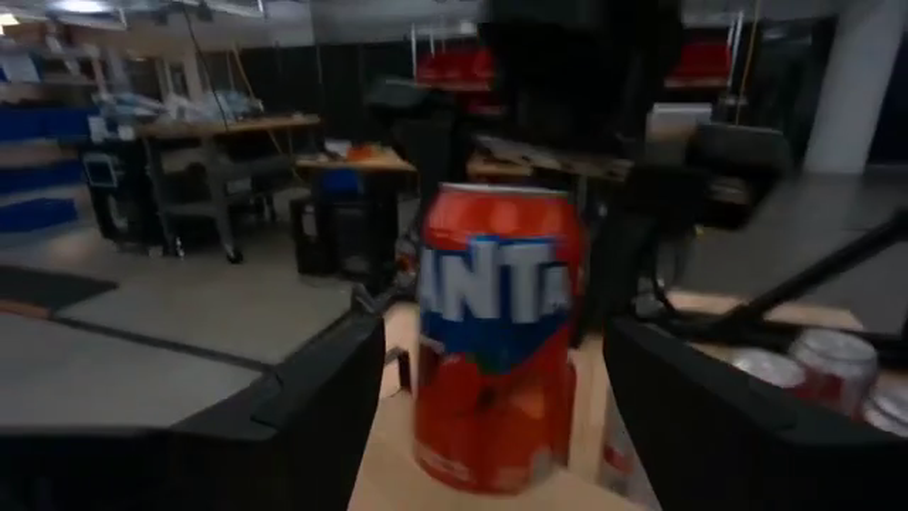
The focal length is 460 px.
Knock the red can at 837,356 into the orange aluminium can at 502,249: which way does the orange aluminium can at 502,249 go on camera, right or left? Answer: Left.
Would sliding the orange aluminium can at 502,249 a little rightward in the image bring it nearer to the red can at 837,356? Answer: Yes.
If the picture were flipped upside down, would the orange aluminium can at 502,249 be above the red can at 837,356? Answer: No.
